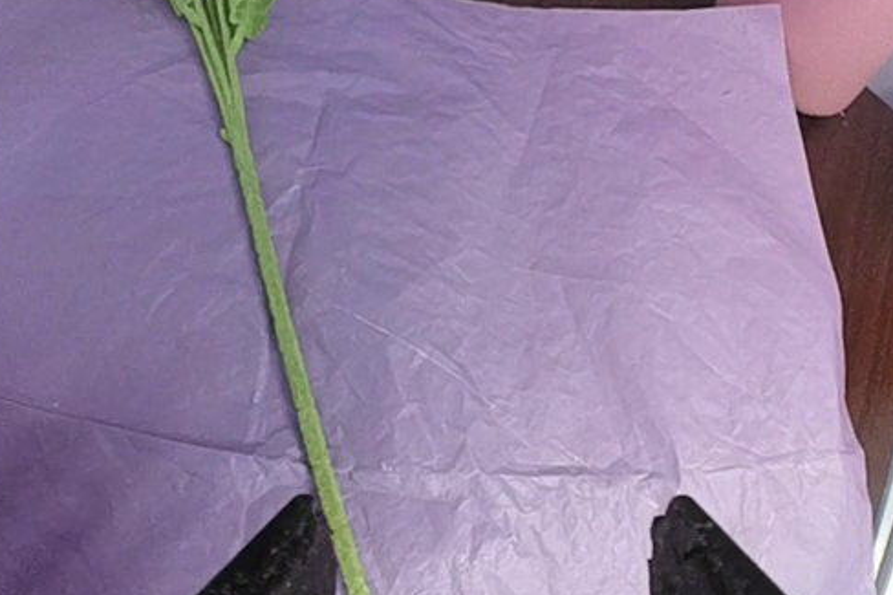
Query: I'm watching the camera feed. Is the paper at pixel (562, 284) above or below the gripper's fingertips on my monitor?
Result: above
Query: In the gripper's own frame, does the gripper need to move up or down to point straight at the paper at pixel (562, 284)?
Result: down
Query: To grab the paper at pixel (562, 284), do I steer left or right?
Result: right
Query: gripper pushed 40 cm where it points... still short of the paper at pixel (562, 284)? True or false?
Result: false
